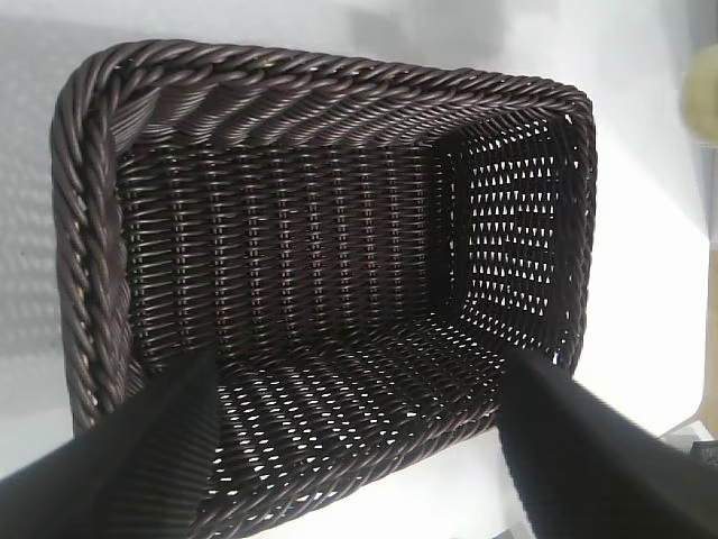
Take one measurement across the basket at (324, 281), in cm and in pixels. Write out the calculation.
Physical span ≈ 18.2 cm
Edges: (312, 510), (327, 54)
Span in the image = √((327 − 312)² + (510 − 54)²) = 456 px
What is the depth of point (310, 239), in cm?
33.3
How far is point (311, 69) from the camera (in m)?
0.216
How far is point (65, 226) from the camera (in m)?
0.181
